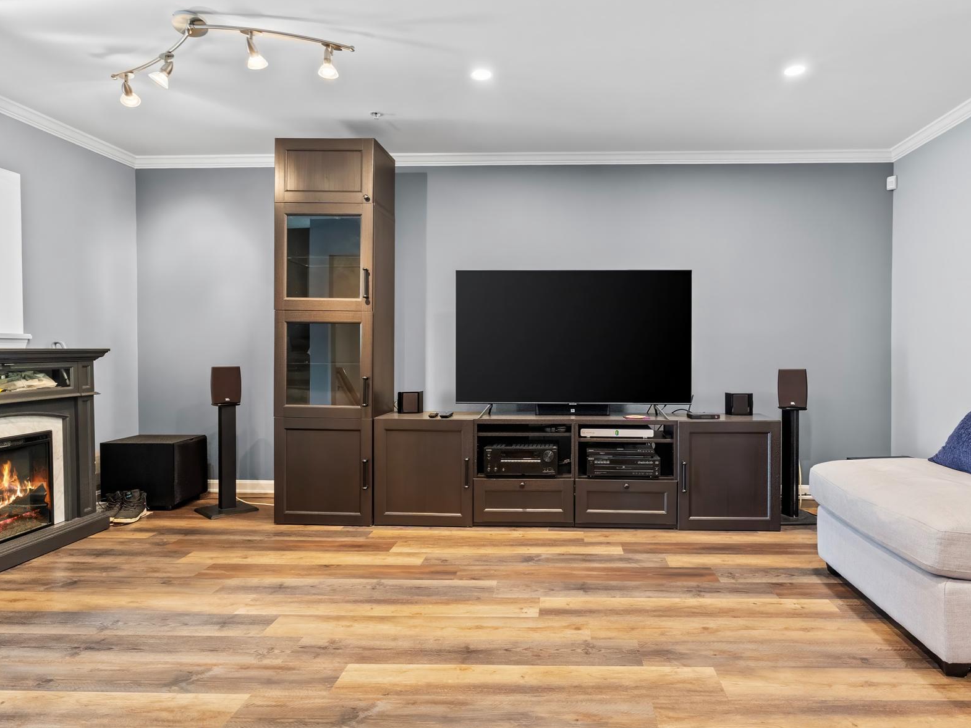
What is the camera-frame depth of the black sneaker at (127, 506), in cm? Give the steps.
Edge pixels: (106, 497), (146, 497)
True span across the line of sight ~ 24.9 cm
Span in the image = 146 - 106 = 40 px
Focal length ~ 560 px
Depth = focal length * true span / span in the image = 560 * 24.9 / 40 = 348.6 cm
